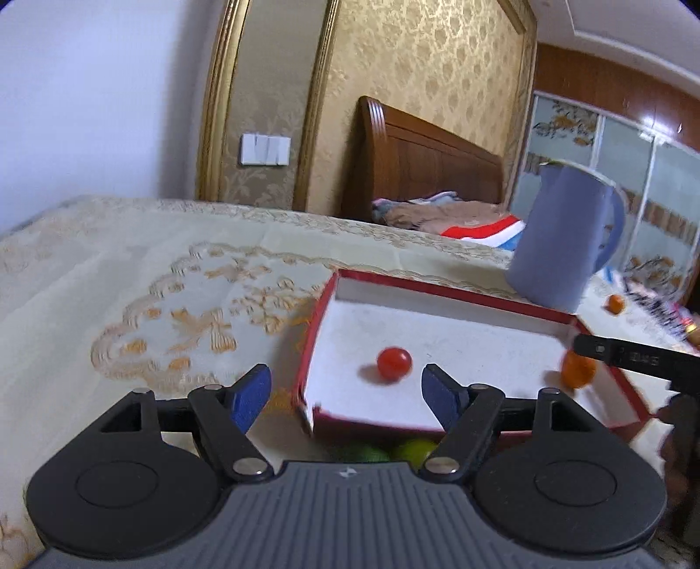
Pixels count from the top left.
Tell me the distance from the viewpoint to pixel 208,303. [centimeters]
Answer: approx. 30.1 centimeters
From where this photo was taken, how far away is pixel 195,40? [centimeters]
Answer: approx. 64.1 centimeters
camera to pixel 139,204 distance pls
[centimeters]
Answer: approx. 55.2 centimeters
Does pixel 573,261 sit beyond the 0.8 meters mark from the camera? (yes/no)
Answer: no
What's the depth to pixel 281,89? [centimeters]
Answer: approx. 84.4 centimeters
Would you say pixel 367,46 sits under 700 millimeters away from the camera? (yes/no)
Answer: no
